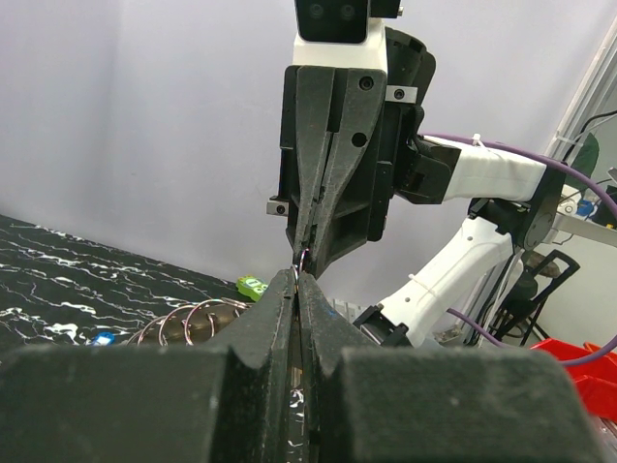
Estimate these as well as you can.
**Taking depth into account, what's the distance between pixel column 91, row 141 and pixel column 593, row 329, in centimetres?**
283.7 cm

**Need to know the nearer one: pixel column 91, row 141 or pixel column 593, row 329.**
pixel column 91, row 141

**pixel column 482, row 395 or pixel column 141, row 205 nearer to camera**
pixel column 482, row 395

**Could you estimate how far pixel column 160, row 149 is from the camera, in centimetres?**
71.1 cm

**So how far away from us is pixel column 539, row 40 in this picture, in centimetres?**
63.0 cm

